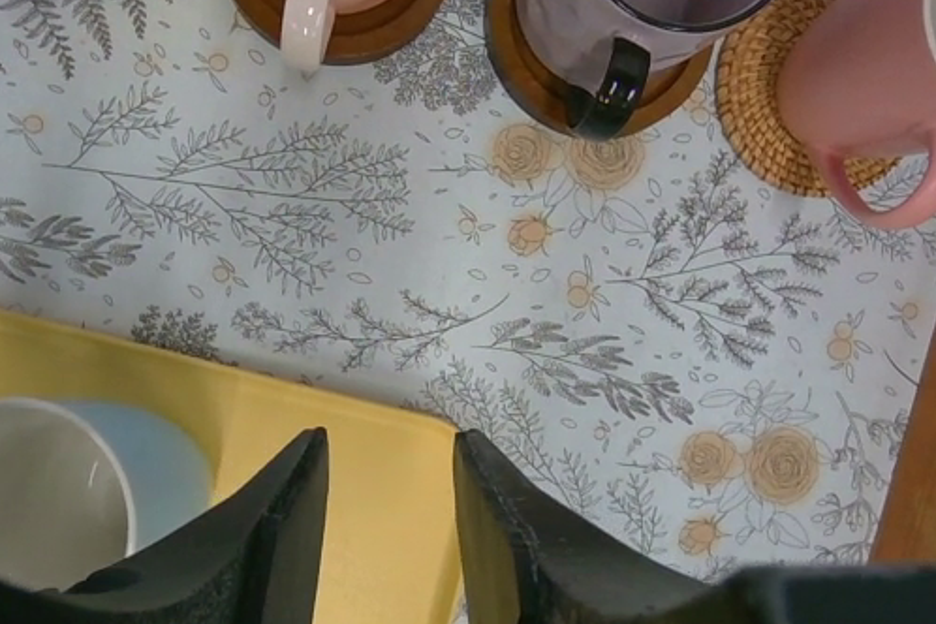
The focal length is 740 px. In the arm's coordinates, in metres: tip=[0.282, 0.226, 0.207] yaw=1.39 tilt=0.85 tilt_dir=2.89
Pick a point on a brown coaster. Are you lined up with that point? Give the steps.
Brown coaster: at (373, 32)
Where the gripper would land if lowered straight down: (364, 386)
Gap right in the picture ≈ 0.004 m
Gap up in the picture ≈ 0.160 m
Picture right, in the arm's axes = (cos(yaw), sin(yaw)) = (cos(1.39), sin(1.39)) = (0.180, 0.984)
Picture up, in the arm's axes = (-sin(yaw), cos(yaw)) = (-0.984, 0.180)
Move = gap right * picture right + gap up * picture up = 0.004 * (0.180, 0.984) + 0.160 * (-0.984, 0.180) = (-0.157, 0.033) m
New position = tip + move = (0.282, 0.226) + (-0.157, 0.033) = (0.125, 0.259) m
Length of the move = sqrt((-0.157)^2 + 0.033^2) = 0.160 m
Lined up (within 0.02 m)? 0.160 >= 0.02, so no
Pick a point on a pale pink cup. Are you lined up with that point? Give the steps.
Pale pink cup: at (886, 76)
Where the gripper would land if lowered straight down: (364, 386)
Gap right in the picture ≈ 0.194 m
Gap up in the picture ≈ 0.120 m
Picture right, in the arm's axes = (cos(yaw), sin(yaw)) = (cos(1.39), sin(1.39)) = (0.180, 0.984)
Picture up, in the arm's axes = (-sin(yaw), cos(yaw)) = (-0.984, 0.180)
Move = gap right * picture right + gap up * picture up = 0.194 * (0.180, 0.984) + 0.120 * (-0.984, 0.180) = (-0.083, 0.212) m
New position = tip + move = (0.282, 0.226) + (-0.083, 0.212) = (0.199, 0.438) m
Length of the move = sqrt((-0.083)^2 + 0.212^2) = 0.228 m
Lined up (within 0.02 m)? 0.228 >= 0.02, so no
